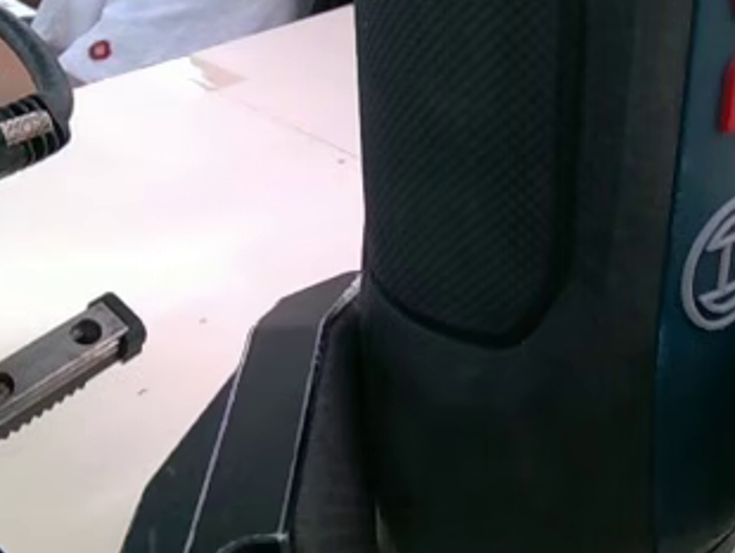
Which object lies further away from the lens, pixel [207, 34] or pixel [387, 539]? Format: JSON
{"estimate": "pixel [207, 34]"}
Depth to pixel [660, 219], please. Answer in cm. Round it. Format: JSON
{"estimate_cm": 7}
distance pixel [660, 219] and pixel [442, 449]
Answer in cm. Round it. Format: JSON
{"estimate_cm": 3}
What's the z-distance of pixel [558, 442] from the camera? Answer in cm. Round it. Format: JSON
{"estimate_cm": 7}
